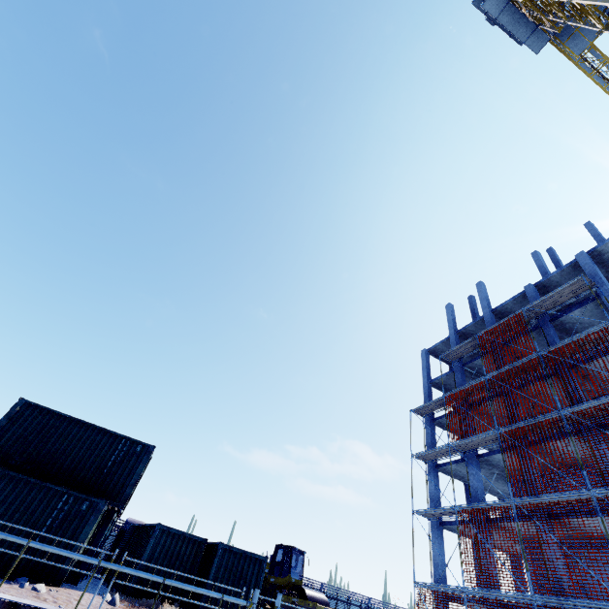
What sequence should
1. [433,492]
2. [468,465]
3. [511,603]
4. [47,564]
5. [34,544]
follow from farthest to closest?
1. [433,492]
2. [468,465]
3. [511,603]
4. [47,564]
5. [34,544]

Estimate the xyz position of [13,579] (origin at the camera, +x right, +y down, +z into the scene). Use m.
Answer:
(-9.28, 8.78, 9.96)

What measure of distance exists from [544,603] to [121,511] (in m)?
19.5

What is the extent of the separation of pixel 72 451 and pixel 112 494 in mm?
2554

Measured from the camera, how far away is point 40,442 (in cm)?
1314

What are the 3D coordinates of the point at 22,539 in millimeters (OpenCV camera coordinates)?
(-2462, 2061, 2734)

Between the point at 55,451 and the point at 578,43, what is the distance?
139ft

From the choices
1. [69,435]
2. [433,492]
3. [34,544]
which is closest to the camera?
[34,544]

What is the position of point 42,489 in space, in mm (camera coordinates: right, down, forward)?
(-9552, 6750, 11389)

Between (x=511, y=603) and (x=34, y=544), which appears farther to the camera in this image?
(x=511, y=603)

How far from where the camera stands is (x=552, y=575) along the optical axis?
1424 cm

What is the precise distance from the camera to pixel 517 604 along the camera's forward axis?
16.1m

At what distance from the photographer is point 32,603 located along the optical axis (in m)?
7.91

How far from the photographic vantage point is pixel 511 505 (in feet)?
58.5

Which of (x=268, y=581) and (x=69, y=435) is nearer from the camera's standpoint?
(x=69, y=435)

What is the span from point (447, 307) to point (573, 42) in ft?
76.8

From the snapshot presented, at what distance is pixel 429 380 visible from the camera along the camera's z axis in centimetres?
3122

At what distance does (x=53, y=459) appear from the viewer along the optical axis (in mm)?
13005

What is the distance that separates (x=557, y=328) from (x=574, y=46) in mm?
21962

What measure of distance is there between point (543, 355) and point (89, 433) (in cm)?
2579

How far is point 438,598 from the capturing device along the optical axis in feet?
66.3

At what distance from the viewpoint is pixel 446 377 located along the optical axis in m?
29.7

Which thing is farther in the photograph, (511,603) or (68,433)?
(511,603)
